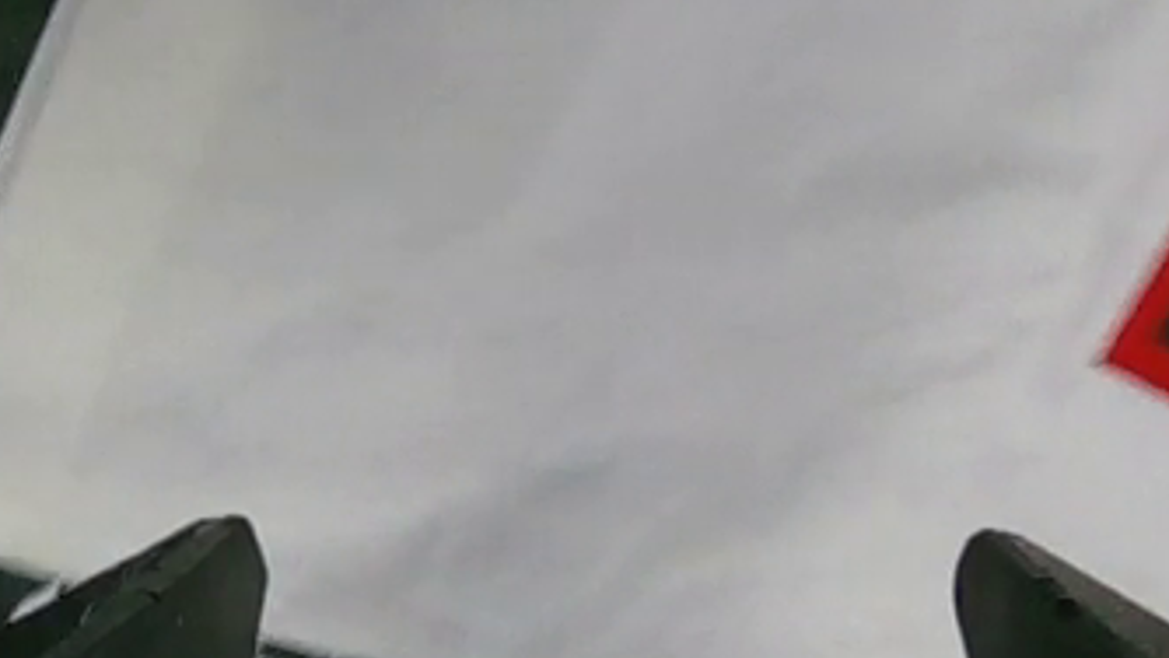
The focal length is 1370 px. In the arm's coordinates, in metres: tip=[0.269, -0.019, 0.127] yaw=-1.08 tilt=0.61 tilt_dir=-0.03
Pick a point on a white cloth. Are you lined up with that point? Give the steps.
White cloth: at (684, 5)
Where the gripper would land, going straight down: (413, 297)
Gap right in the image ≈ 0.051 m
Gap up in the image ≈ 0.050 m
Image right, in the arm's axes = (cos(yaw), sin(yaw)) = (cos(-1.08), sin(-1.08)) = (0.471, -0.882)
Image up, in the arm's axes = (-sin(yaw), cos(yaw)) = (0.882, 0.471)
Move = gap right × image right + gap up × image up = 0.051 × (0.471, -0.882) + 0.050 × (0.882, 0.471) = (0.068, -0.021) m
Goal = tip + move = (0.269, -0.019) + (0.068, -0.021) = (0.337, -0.040) m
Distance to move = √(0.068² + (-0.021)²) = 0.071 m
Lined up (within 0.02 m)? 0.071 ≥ 0.02, so no
